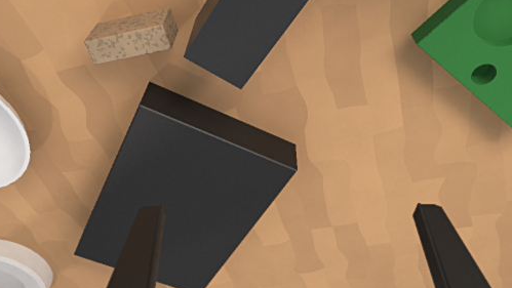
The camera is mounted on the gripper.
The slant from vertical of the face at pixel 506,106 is 90°.
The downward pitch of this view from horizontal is 51°.
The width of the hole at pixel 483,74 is 15 mm.
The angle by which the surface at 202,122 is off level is 90°.
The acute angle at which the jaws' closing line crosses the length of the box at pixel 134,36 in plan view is 13°.
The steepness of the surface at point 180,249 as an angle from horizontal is 0°.
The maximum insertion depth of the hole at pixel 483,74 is 11 mm.
